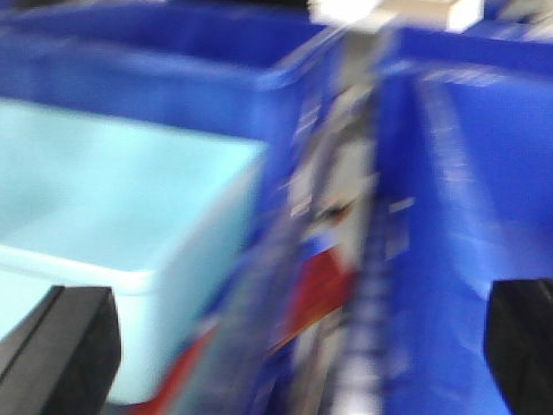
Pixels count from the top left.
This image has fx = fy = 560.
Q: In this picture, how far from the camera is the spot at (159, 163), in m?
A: Looks like 0.524 meters.
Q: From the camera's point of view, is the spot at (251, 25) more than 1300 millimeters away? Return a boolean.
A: False
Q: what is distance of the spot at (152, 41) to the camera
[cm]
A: Its depth is about 90.5 centimeters.
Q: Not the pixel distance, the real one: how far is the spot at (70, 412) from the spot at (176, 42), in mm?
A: Roughly 877 millimeters in a straight line.
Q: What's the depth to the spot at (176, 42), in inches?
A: The spot at (176, 42) sits about 35.7 inches away.
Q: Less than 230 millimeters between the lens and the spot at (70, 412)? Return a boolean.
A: True
